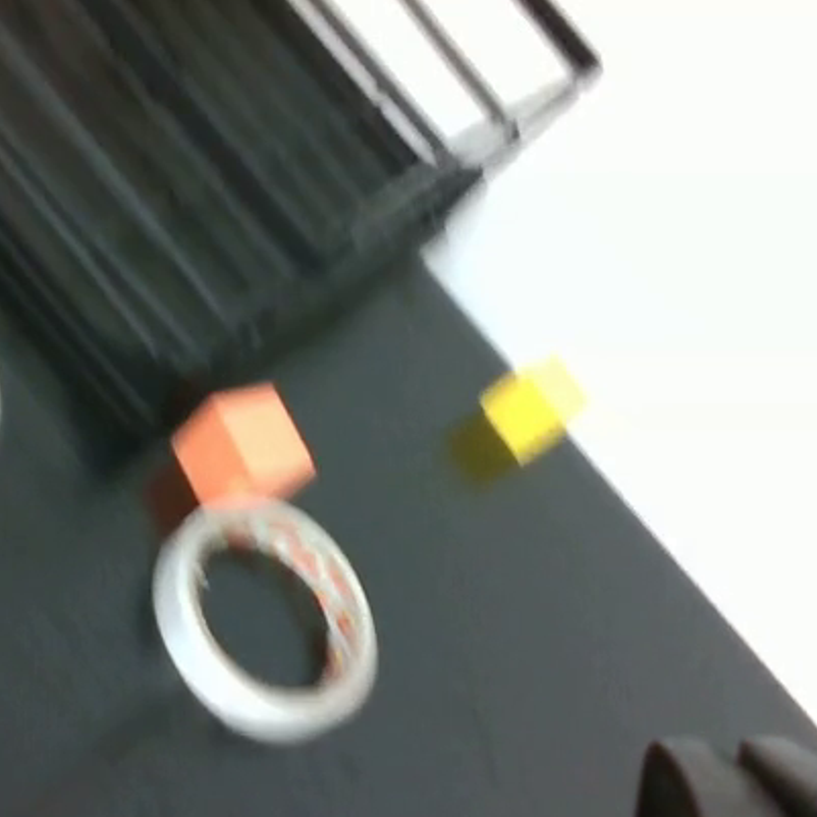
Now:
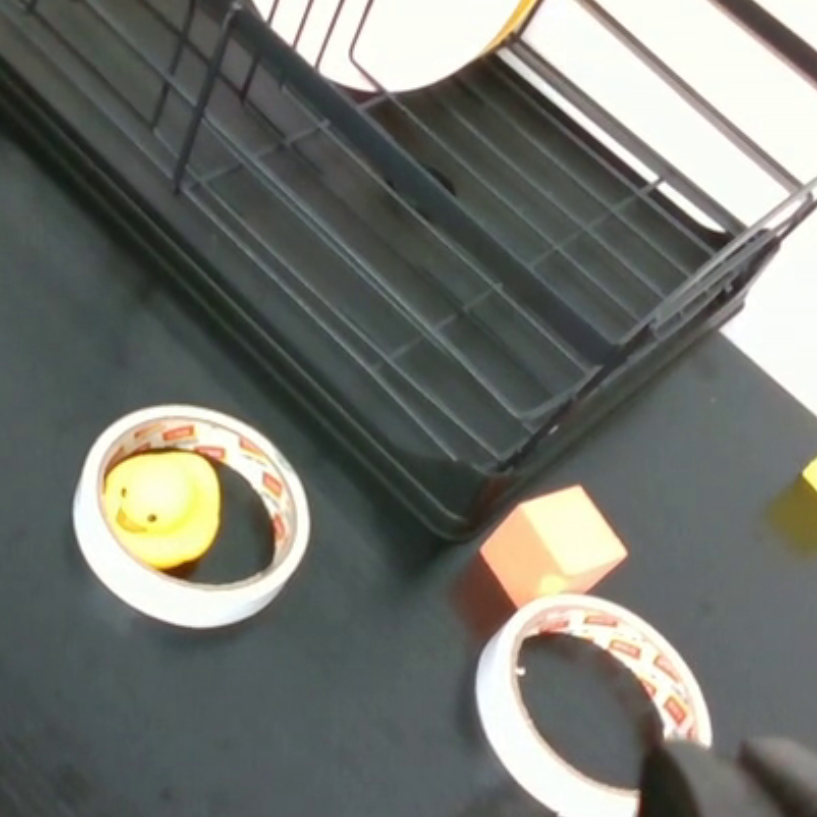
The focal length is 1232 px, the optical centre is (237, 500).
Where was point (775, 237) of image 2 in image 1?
[480, 169]
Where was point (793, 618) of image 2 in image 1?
[457, 540]
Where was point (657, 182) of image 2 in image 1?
[379, 102]
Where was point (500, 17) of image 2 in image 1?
out of view
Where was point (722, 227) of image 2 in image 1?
[430, 153]
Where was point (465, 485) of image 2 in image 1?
[162, 379]
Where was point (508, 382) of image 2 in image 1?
[218, 279]
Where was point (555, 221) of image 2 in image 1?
[278, 122]
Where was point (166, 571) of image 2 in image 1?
out of view
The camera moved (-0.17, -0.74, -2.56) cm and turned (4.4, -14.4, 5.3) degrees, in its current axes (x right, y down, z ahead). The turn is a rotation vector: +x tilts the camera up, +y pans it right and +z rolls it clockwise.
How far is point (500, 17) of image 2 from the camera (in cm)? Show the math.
Match in image 1: out of view, so can't triangulate
Estimated depth ~ 67.1 cm
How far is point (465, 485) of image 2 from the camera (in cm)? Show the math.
Match in image 1: (162, 379)
Lens distortion: small
Without the rotation = (162, 379) rotated by (-4.4, 14.4, -5.3) degrees = (467, 466)
Shift in y = 466 - 485 = -19 px
Pixels from centre = 466 - 500 = -34 px
Depth = (focal length * move down - pixels from centre * move ahead) / shift = (1232 * (-0.74) - (-34) * (-2.56)) / (-19) = (-911.68 - 87.04) / (-19) = -998.72 / (-19) = 52.6 cm
